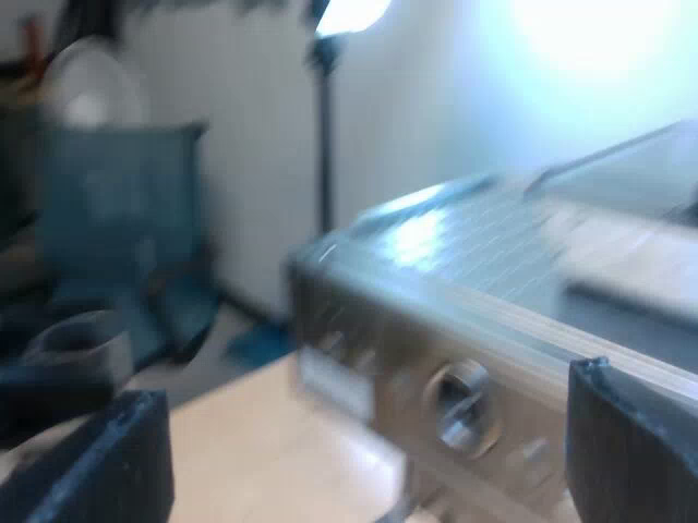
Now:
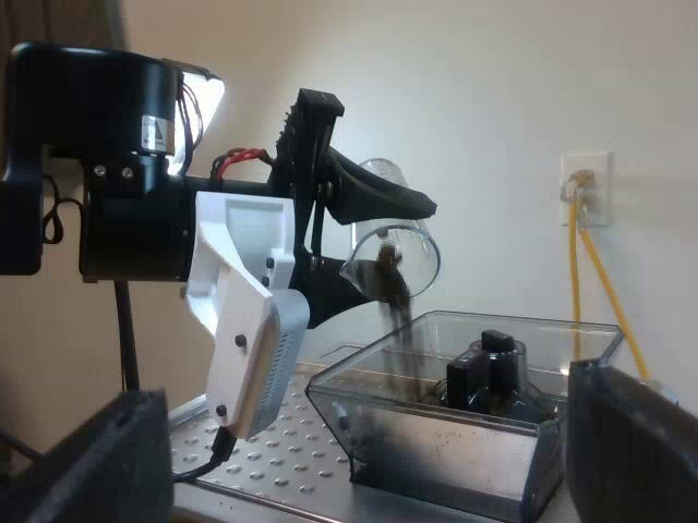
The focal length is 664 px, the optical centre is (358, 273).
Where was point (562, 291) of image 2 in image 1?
out of view
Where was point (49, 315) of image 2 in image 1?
[250, 130]
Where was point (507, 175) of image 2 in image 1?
out of view
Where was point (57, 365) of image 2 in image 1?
[255, 178]
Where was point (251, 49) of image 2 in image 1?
out of view
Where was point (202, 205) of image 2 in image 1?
out of view
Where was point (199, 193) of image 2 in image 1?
out of view
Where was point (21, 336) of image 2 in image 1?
[225, 148]
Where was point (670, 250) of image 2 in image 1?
out of view
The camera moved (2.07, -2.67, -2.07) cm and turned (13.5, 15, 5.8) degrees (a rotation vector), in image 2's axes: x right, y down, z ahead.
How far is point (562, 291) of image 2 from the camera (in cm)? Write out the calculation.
Match in image 1: out of view, so can't triangulate
Depth by eye ~ 117.3 cm
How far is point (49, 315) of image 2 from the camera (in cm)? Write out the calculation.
Match in image 1: (250, 130)
Lens distortion: small
With the camera's turn undone = (250, 130) rotated by (-13.5, -15, -5.8) degrees = (56, 306)
Disparity in y = 306 - 315 = -9 px, too small to triangulate
Depth by eye ~ 197.2 cm
